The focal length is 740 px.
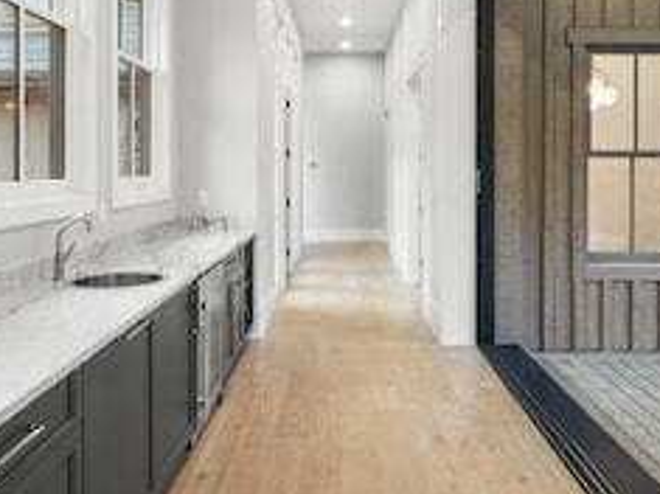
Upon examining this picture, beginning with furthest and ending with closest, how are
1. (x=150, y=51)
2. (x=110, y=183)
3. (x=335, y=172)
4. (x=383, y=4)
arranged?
1. (x=335, y=172)
2. (x=383, y=4)
3. (x=150, y=51)
4. (x=110, y=183)

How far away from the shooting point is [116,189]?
12.7 ft

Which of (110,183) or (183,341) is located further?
(110,183)

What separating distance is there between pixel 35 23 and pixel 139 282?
3.85ft

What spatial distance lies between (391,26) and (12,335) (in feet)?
28.5

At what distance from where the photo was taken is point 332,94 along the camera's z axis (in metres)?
12.2

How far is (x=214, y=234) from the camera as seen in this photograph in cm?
491

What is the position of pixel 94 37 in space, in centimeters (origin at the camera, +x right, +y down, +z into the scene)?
(-114, -102, 353)

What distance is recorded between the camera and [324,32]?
34.1ft

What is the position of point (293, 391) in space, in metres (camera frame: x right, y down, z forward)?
(-0.21, 0.82, 4.36)

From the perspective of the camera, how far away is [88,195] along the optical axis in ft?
11.3

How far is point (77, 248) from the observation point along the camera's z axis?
130 inches

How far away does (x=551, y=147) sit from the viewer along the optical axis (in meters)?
5.15

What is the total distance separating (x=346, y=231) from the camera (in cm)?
1252

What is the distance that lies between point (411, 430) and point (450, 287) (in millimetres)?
1813

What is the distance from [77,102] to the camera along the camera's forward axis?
339cm

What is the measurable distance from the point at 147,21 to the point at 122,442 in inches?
135

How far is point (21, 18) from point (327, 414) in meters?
2.41

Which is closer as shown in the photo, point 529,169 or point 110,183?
point 110,183

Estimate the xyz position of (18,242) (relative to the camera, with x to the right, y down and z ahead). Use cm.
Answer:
(-115, -3, 277)

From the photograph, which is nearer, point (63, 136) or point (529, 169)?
point (63, 136)

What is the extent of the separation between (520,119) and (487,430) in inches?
92.9

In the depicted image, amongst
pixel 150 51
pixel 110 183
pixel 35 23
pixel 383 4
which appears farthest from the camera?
pixel 383 4
